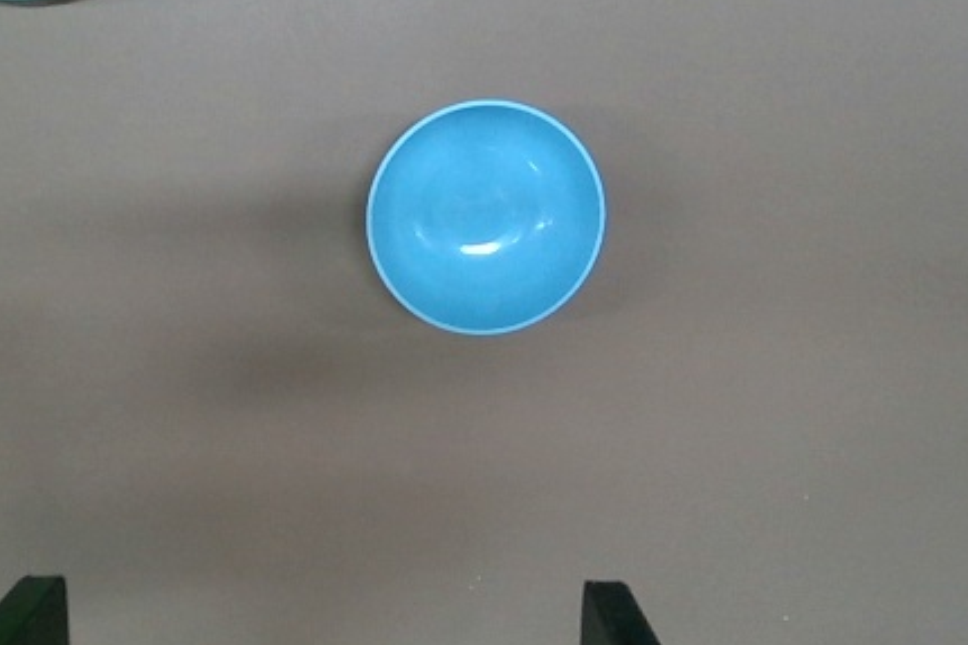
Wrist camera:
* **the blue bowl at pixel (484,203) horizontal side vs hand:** right
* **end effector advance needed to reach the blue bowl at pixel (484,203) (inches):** 14.6
